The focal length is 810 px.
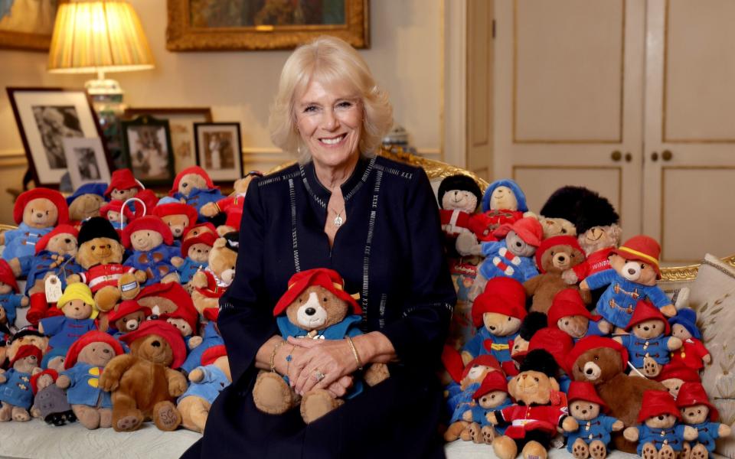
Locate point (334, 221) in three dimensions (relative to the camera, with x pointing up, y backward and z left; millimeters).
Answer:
(21, -2150, 86)

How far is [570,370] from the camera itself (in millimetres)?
2018

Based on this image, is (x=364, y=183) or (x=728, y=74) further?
(x=728, y=74)

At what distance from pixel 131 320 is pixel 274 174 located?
0.63 m

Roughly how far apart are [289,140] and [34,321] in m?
1.03

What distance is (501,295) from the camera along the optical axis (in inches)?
86.5

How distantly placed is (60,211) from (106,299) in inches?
19.0

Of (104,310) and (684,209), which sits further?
(684,209)

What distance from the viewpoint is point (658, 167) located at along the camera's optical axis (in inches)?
204

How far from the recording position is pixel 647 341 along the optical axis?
2021 millimetres

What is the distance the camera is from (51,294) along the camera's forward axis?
255 cm

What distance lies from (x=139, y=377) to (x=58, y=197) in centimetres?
89

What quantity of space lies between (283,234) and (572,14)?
3.67 meters

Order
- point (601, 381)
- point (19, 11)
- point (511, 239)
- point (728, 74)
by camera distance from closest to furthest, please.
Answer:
1. point (601, 381)
2. point (511, 239)
3. point (19, 11)
4. point (728, 74)

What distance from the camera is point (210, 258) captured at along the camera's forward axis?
8.26 feet

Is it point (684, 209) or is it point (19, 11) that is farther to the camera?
point (684, 209)

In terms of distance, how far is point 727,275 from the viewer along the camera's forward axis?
83.8 inches

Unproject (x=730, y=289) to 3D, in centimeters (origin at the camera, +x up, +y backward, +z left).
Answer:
(-15, -209, -93)

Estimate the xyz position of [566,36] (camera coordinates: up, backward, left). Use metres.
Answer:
(1.24, -5.20, -1.28)

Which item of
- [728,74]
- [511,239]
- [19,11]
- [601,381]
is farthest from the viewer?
[728,74]

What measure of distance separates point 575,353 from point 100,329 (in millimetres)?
1414

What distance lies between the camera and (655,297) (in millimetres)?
2055

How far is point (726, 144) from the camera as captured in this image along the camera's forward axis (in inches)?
199
